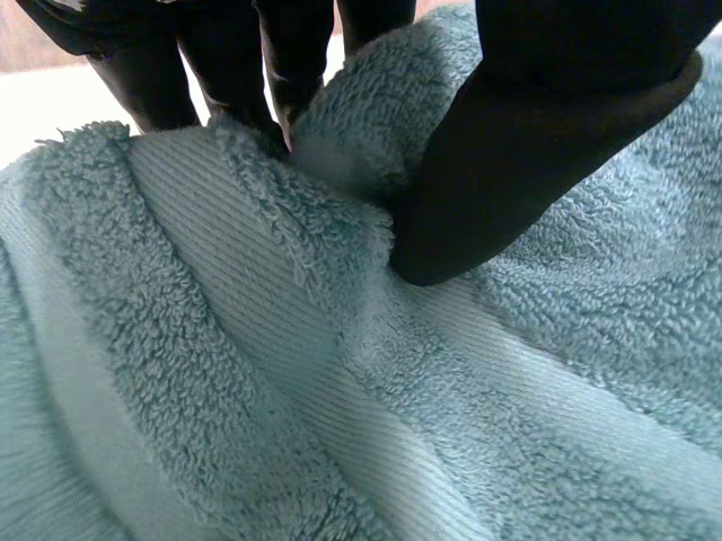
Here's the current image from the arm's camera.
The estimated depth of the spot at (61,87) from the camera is 45.8 cm.
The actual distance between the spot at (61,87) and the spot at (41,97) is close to 3.4 cm.
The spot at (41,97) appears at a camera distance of 43.1 cm.
